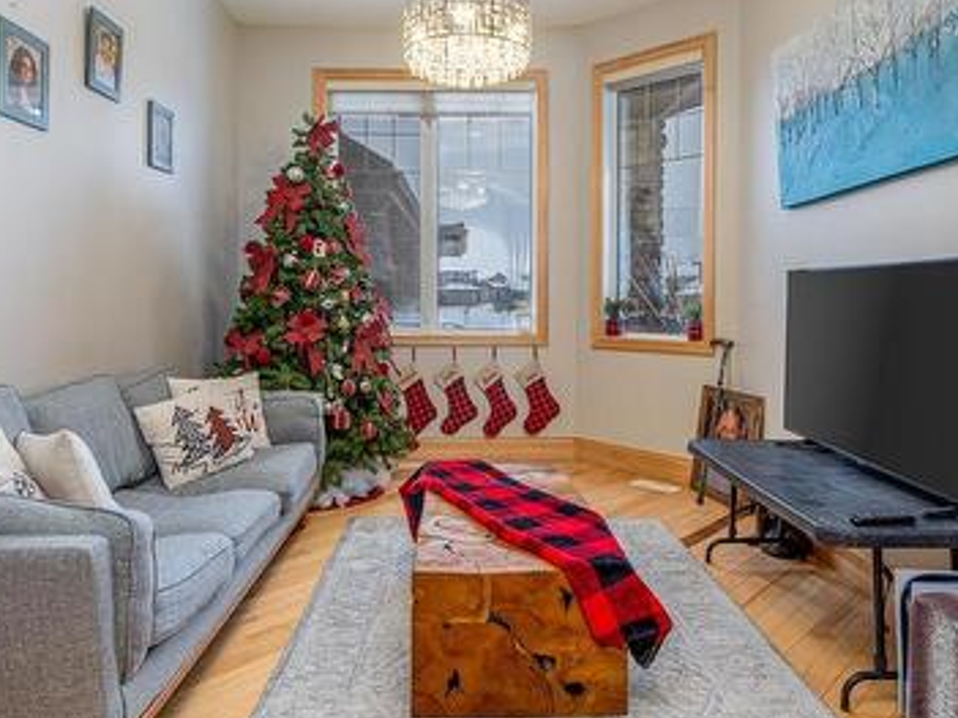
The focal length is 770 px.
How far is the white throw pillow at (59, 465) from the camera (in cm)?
207.6
